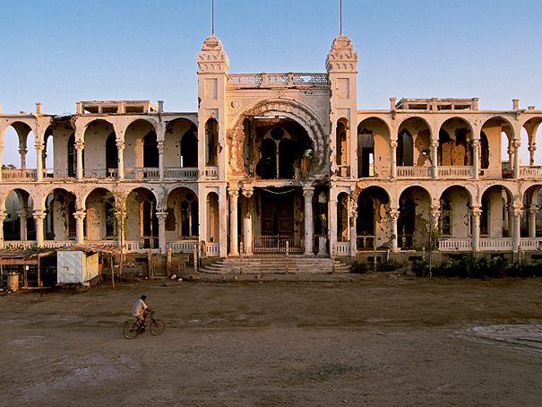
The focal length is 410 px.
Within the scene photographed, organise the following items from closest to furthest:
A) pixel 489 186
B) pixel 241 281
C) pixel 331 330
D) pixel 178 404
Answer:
pixel 178 404, pixel 331 330, pixel 241 281, pixel 489 186

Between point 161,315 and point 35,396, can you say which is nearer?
point 35,396

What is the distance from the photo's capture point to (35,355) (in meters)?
11.3

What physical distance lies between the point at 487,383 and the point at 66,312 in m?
14.0

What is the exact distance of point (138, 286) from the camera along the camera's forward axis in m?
20.1

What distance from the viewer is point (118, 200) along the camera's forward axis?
23.9 meters

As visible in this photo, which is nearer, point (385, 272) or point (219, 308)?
point (219, 308)

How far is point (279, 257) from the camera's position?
23955 millimetres

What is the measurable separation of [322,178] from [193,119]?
28.4 feet

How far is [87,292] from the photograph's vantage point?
18709mm

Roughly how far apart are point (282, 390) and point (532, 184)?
2304 centimetres

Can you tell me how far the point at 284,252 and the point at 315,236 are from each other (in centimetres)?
223

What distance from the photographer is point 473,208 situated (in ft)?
82.0

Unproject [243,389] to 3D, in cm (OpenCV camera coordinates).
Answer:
(-61, 406, 911)

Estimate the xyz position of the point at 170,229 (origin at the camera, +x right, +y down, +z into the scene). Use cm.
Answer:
(-658, 167, 2725)

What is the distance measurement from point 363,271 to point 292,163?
29.0ft

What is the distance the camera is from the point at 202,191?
79.1ft

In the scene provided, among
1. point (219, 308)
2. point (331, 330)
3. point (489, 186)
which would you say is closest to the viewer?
point (331, 330)

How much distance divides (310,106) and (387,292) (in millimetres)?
11618

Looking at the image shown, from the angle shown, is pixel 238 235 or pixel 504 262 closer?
pixel 504 262

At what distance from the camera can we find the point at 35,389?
9.24 meters

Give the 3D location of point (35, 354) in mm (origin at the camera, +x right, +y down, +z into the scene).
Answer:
(-6398, 4096, 11338)

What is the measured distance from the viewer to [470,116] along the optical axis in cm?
2494
